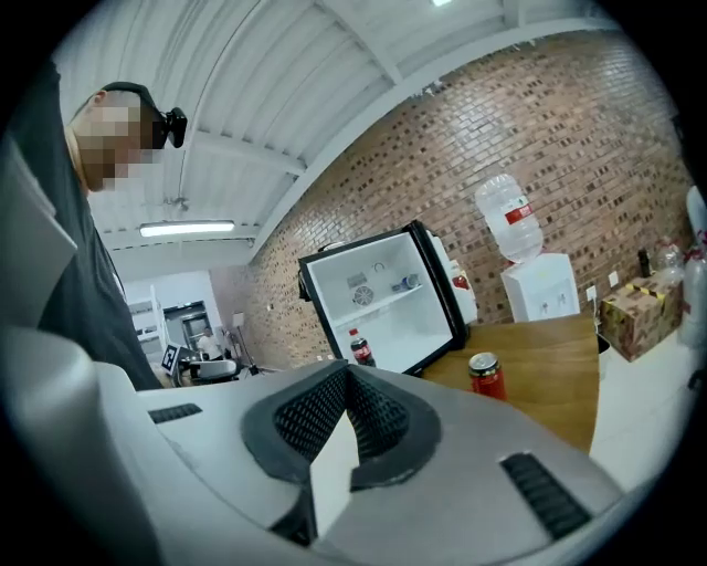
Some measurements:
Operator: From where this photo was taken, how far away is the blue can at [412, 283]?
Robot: Approx. 61.3 centimetres
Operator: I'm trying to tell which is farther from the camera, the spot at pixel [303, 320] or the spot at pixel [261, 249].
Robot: The spot at pixel [261, 249]
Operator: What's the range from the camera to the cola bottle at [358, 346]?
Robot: Approx. 55.2 centimetres
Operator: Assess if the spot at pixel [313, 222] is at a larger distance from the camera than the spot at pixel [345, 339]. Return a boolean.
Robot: True
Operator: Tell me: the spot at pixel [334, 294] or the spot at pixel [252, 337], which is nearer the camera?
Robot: The spot at pixel [334, 294]
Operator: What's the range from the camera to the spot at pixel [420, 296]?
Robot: Approx. 64.1 centimetres
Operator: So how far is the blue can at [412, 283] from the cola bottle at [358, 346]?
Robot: Approx. 30.6 centimetres
